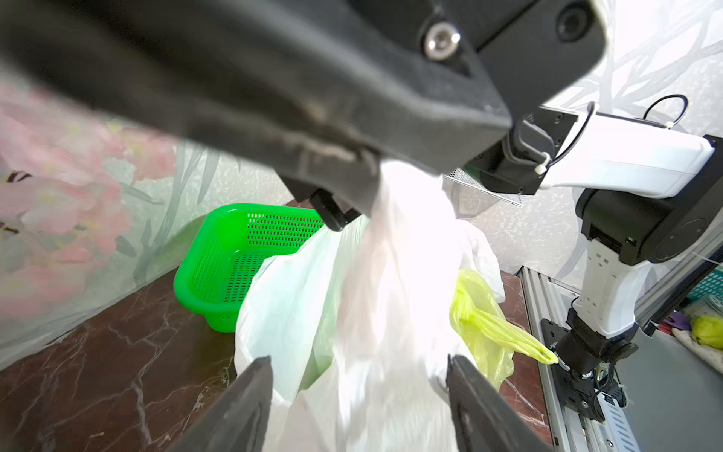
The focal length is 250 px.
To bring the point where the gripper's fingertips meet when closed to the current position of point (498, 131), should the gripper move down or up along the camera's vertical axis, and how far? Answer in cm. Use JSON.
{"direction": "up", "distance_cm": 7.0}

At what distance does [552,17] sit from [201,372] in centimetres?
47.4

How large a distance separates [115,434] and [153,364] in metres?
0.08

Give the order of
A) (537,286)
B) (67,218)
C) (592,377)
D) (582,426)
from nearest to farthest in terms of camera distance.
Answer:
(67,218) → (582,426) → (592,377) → (537,286)

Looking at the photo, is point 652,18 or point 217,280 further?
point 652,18

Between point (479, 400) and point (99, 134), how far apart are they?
507 mm

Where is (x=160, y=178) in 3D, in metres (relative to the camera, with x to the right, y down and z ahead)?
(-0.349, -0.075, 0.444)

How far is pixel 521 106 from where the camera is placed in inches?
2.69

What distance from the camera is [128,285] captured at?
449mm

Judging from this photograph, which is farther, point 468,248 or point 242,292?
point 468,248

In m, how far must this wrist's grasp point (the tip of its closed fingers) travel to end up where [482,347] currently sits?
0.38

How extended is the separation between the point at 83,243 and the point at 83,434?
23.6cm

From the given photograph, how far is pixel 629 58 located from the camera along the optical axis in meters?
0.55

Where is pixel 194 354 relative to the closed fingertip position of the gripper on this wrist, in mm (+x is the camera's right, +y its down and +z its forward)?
(-249, 131, 284)

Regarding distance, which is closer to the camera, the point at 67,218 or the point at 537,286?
the point at 67,218

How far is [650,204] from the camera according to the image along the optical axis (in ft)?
0.92

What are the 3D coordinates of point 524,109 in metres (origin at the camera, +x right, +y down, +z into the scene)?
(0.044, -0.029, 0.068)

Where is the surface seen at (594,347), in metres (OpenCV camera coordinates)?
(0.414, 0.202, 0.445)

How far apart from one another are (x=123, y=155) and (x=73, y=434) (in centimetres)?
33.5

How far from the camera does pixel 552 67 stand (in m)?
0.06

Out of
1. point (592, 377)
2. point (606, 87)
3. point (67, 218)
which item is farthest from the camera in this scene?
point (606, 87)

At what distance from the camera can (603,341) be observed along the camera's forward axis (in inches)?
16.97

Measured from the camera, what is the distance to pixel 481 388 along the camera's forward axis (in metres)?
0.07

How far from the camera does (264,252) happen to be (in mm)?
572

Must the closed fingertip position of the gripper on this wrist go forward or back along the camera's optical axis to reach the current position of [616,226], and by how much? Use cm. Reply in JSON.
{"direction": "forward", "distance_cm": 20.9}

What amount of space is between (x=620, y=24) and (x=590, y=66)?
30.31 inches

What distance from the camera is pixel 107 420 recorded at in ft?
0.98
